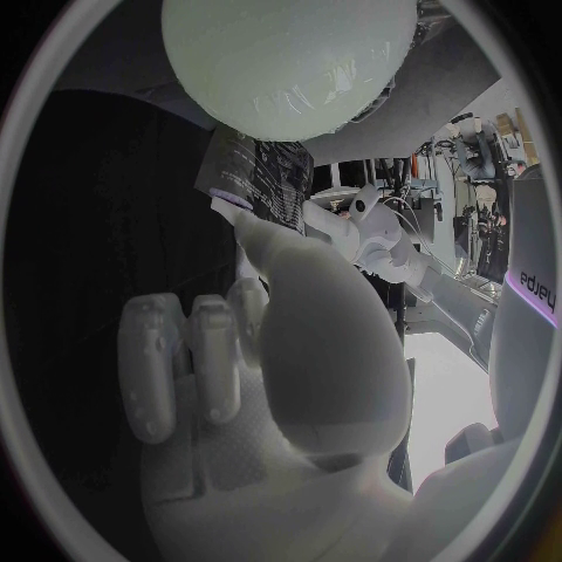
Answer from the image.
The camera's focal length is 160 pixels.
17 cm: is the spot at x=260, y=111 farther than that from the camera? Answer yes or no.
No.
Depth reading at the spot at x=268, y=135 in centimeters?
9.3 cm.
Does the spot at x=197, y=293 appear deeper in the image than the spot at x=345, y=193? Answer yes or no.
No.
